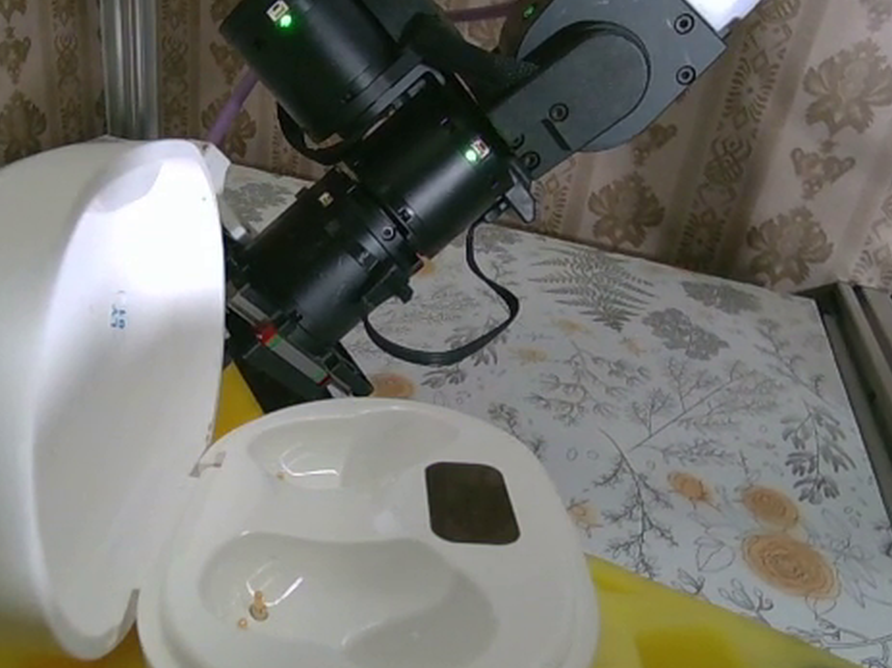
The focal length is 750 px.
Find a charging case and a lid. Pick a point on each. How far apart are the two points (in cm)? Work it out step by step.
Charging case: pixel (351, 588), depth ~ 6.8 cm
Lid: pixel (18, 536), depth ~ 5.5 cm
Difference in the image plane ~ 2.6 cm
Depth difference = 6.8 - 5.5 = 1.3 cm
Straight-line distance = sqrt(difference in the image plane**2 + depth difference**2) = sqrt(2.6**2 + 1.3**2) = 2.9 cm
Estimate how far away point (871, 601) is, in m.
0.319
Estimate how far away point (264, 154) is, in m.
0.816
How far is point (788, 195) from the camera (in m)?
0.636
